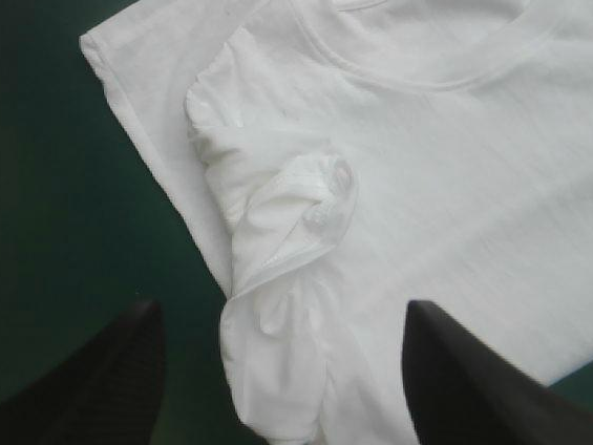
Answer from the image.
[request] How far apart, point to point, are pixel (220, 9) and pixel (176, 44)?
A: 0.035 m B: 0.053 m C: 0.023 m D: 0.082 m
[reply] A
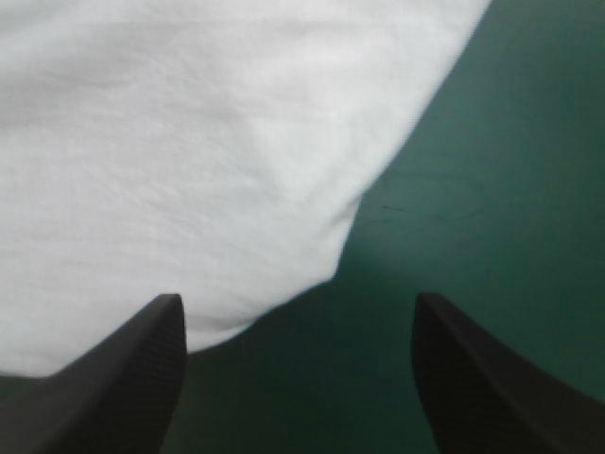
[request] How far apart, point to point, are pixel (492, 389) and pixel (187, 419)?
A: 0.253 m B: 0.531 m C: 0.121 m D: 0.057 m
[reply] C
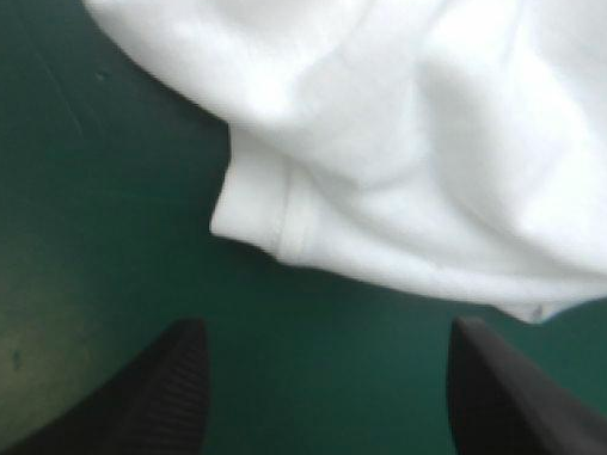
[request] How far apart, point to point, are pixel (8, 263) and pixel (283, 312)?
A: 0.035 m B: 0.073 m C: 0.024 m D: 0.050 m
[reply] B
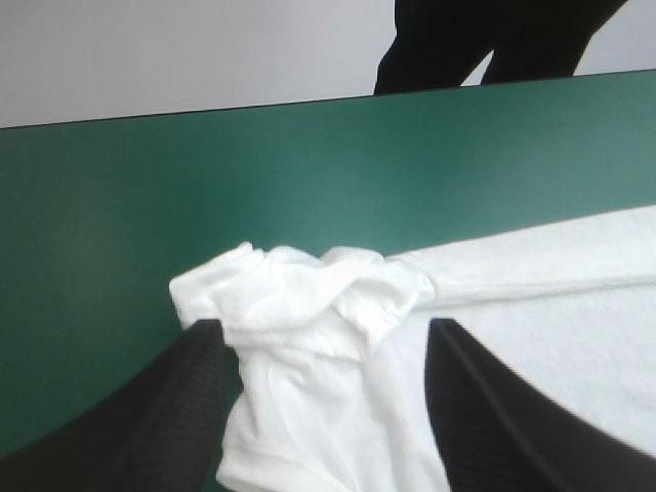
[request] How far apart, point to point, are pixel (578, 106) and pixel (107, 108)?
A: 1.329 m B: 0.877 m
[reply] A
